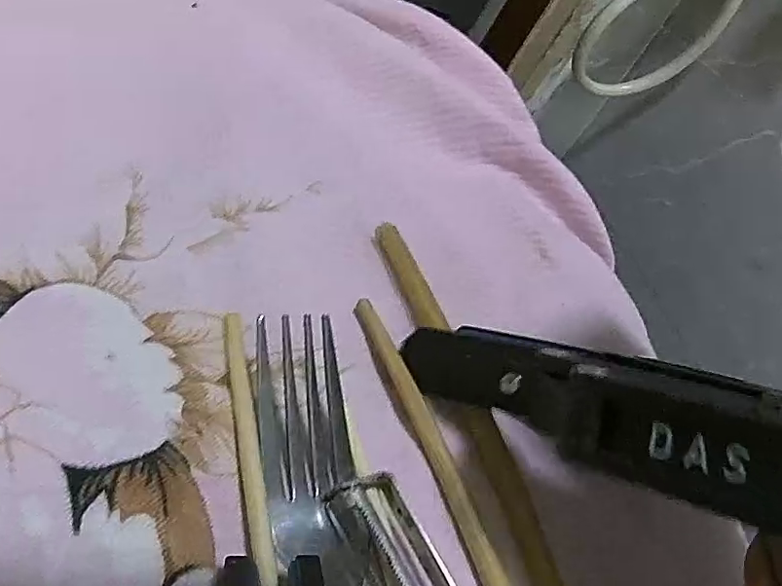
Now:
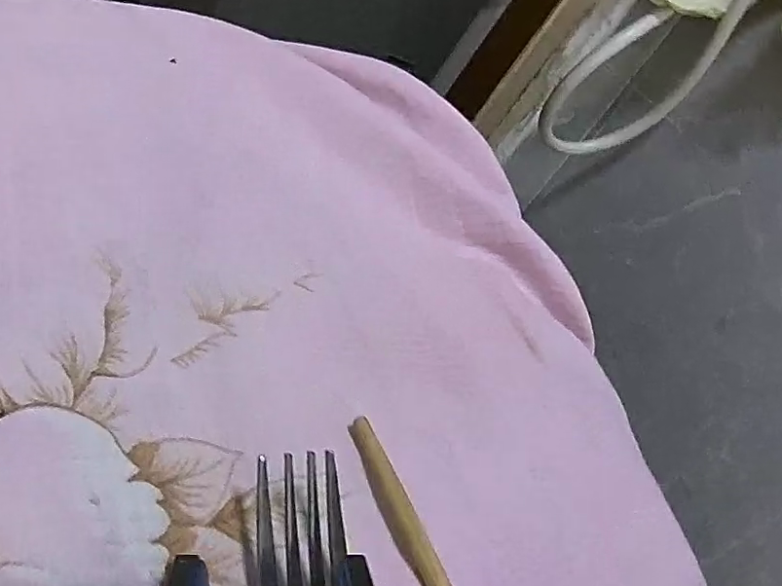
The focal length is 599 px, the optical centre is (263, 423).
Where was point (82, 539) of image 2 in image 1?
[98, 388]
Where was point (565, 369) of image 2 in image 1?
[578, 276]
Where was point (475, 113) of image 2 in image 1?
[510, 58]
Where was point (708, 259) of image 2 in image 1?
[746, 200]
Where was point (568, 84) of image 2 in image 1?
[597, 25]
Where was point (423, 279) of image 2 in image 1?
[433, 190]
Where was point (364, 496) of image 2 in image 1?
[366, 371]
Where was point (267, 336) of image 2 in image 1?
[277, 231]
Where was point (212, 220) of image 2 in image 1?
[229, 137]
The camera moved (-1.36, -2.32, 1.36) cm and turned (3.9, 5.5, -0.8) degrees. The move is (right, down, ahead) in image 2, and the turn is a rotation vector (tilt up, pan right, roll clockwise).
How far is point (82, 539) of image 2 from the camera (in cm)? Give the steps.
Same point in image 1: (98, 388)
Lens distortion: too large to triangulate
Depth by eye ≈ 11.5 cm
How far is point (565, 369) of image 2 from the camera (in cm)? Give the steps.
Same point in image 1: (578, 276)
Lens distortion: too large to triangulate
Depth by eye ≈ 23.1 cm
